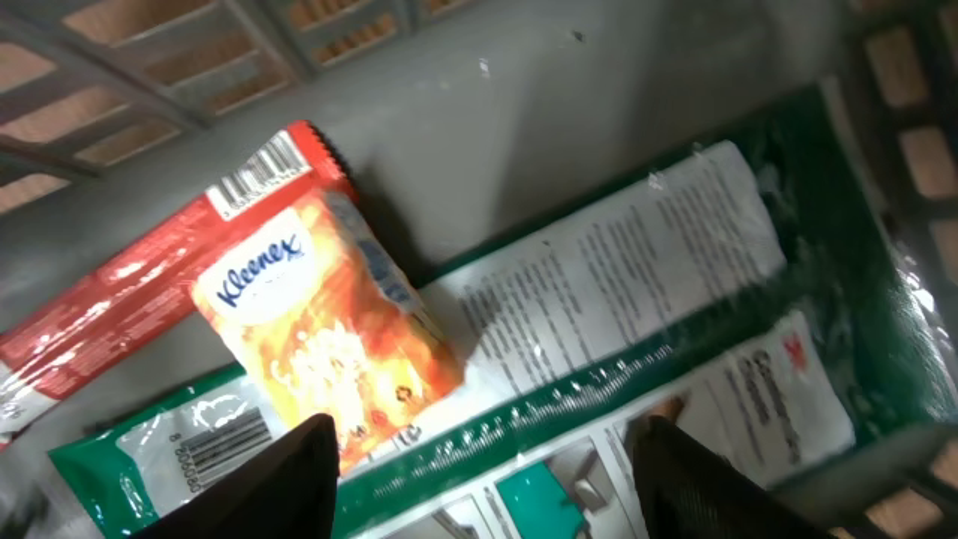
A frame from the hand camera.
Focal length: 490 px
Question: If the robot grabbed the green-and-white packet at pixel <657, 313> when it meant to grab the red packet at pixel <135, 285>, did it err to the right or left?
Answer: right

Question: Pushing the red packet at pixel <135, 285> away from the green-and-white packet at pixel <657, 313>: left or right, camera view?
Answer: left

